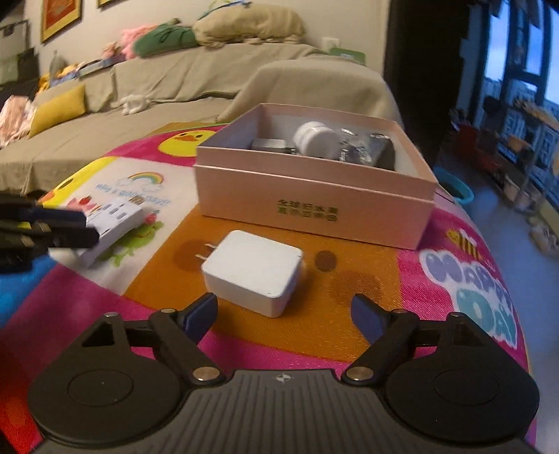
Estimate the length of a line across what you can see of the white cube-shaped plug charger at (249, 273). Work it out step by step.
True span ≈ 4.9 cm
Opposite edges: (238, 305), (263, 237)
Apparent span = √((263 − 238)² + (305 − 237)²) = 72 px
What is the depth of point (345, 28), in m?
0.92
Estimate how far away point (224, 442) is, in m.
0.04
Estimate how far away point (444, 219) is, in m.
0.25
